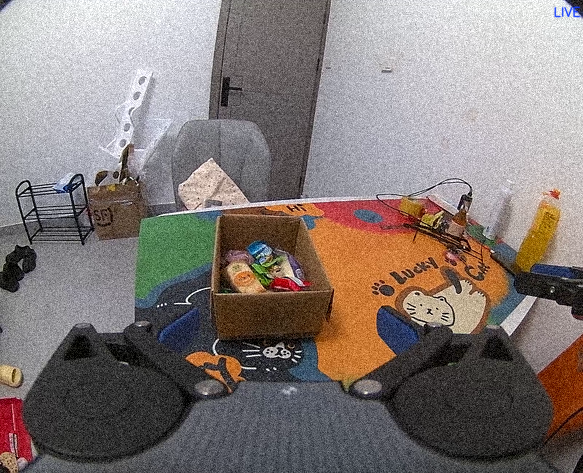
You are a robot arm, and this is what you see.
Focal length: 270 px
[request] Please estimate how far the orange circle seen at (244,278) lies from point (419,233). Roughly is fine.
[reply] 23 in
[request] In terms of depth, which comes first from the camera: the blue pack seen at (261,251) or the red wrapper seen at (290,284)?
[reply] The red wrapper
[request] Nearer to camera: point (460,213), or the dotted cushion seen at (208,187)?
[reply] Point (460,213)
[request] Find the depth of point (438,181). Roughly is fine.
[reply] 44 in
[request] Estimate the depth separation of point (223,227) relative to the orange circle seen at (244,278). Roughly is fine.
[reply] 4 in
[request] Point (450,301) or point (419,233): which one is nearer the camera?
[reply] Point (450,301)
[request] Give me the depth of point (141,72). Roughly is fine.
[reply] 55 in
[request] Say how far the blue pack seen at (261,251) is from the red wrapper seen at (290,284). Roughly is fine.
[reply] 4 in
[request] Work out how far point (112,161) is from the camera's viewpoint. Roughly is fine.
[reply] 58 in
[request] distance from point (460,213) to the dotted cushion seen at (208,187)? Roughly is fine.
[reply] 39 in
